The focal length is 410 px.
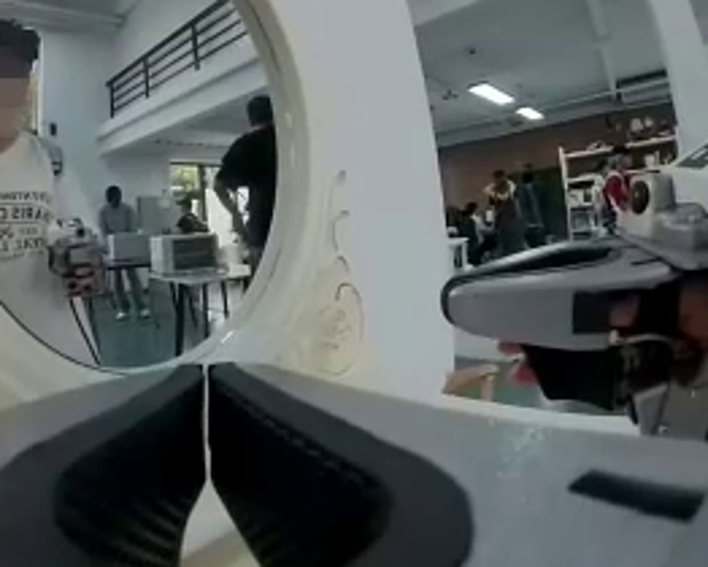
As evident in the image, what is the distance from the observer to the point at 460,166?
6.014 meters

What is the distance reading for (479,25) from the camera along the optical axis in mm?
3152

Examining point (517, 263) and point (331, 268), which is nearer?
point (517, 263)

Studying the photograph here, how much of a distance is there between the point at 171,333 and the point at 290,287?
0.555ft

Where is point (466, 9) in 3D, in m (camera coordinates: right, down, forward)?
(0.980, -1.948, 2.739)

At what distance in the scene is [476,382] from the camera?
1117 mm

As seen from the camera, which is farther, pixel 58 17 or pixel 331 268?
pixel 331 268

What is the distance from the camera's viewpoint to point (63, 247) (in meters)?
0.326

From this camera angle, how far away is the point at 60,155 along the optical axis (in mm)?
315

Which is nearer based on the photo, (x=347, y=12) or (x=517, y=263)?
(x=517, y=263)

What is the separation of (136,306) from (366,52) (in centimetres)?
64.5

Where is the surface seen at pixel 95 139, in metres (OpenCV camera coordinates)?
(-0.264, -0.144, 0.347)

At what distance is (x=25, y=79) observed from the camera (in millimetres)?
268

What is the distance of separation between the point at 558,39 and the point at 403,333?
4.263m

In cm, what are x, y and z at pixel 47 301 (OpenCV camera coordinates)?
(-27.6, 3.2, 31.4)

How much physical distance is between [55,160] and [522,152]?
685.5cm

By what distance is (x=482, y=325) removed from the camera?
0.219 m

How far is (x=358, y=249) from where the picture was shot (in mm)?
682

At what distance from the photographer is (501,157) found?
621.0cm

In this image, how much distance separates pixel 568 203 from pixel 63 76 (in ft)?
22.761

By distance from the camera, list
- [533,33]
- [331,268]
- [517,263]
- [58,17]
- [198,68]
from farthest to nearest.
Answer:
[533,33] > [331,268] > [198,68] > [58,17] > [517,263]

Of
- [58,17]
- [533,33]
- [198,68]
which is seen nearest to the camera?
[58,17]

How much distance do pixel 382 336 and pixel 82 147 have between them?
1.900ft
